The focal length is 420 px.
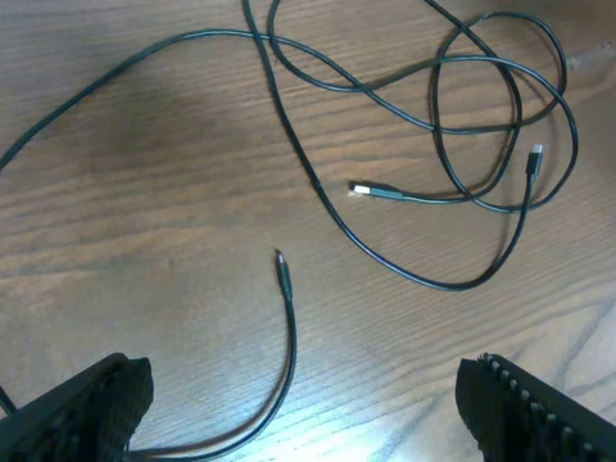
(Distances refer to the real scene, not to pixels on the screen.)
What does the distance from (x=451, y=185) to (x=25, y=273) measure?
33.5 centimetres

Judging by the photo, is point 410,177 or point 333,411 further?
point 410,177

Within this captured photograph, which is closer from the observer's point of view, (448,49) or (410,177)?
(410,177)

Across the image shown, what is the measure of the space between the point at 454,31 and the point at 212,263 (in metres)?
0.317

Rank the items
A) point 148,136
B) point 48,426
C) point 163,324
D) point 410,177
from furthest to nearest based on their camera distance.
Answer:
point 410,177, point 148,136, point 163,324, point 48,426

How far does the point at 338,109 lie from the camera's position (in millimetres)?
354

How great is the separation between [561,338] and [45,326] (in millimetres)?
406

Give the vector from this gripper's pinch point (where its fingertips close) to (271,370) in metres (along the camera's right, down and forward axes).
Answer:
(-0.025, 0.067, 0.205)

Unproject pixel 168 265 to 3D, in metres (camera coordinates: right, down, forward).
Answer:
(-0.100, 0.024, 0.298)

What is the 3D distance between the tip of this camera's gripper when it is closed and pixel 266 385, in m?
0.219

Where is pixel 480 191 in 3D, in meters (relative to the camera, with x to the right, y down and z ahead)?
(0.153, -0.035, 0.369)

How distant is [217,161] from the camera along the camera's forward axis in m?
0.321

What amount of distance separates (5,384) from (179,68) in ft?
0.827

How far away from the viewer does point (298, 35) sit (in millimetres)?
359

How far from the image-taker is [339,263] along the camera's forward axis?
12.92 inches

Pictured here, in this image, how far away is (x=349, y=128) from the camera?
35.3cm

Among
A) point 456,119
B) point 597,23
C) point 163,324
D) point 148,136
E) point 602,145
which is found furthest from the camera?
point 597,23

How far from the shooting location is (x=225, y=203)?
31.6cm

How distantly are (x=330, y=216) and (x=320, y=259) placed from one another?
0.119 ft

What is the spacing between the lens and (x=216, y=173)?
0.319 m

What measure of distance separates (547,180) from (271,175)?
262 mm

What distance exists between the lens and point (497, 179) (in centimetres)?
37.7

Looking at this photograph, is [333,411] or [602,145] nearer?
[333,411]

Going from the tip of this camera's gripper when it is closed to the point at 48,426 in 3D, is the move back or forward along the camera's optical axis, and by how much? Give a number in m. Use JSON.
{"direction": "back", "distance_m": 0.029}

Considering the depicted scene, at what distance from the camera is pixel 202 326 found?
11.64 inches

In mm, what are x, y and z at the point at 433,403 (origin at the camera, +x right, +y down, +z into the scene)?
(97, 134, 324)

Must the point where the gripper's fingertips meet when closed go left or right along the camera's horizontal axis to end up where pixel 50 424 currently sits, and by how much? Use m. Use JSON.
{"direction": "left", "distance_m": 0.041}
